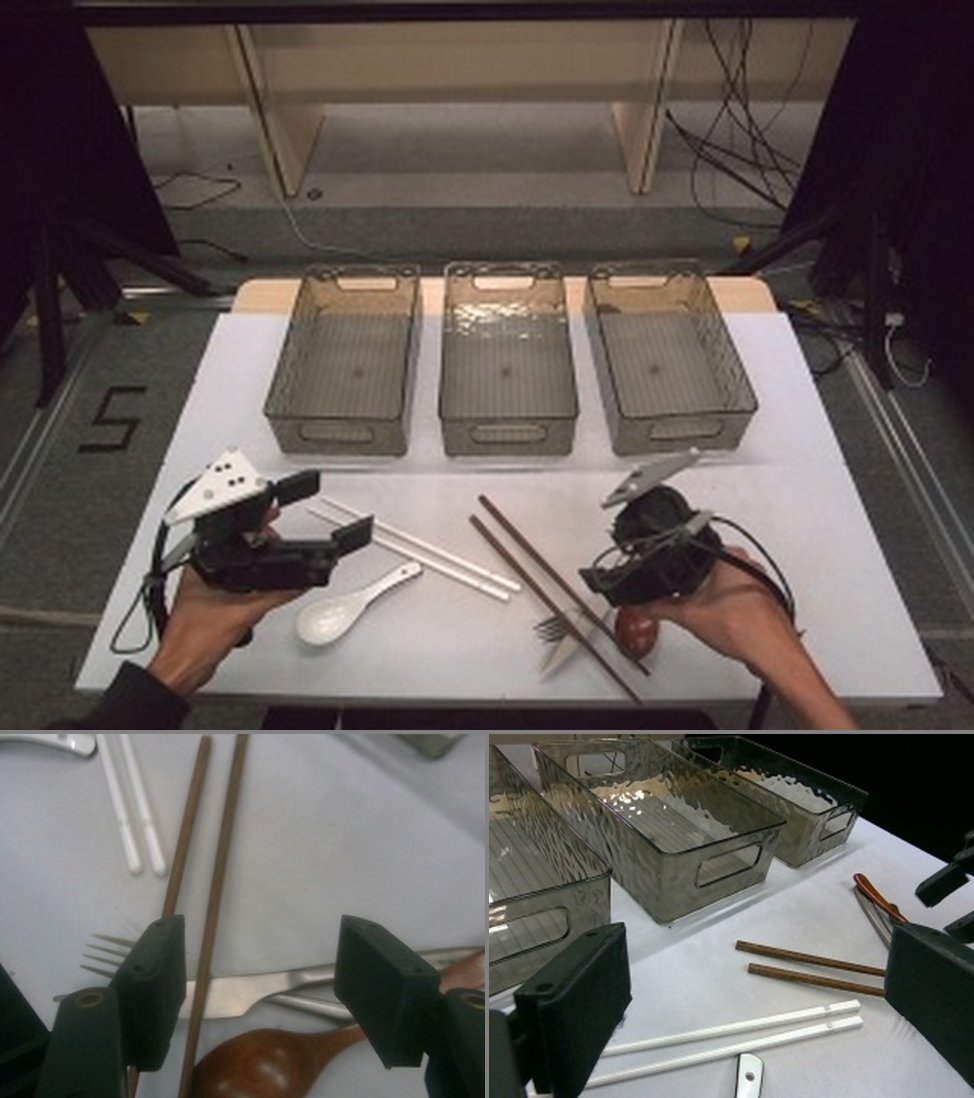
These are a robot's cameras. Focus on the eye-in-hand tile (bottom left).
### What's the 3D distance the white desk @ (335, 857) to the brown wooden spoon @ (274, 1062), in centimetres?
11.5cm

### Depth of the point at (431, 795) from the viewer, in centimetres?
19.8cm

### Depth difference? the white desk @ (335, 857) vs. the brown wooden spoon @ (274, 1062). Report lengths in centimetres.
4.4cm

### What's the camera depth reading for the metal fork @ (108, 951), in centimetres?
18.3cm

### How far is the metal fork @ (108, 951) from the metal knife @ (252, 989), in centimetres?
8.4cm

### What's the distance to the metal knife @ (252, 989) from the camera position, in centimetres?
16.5cm

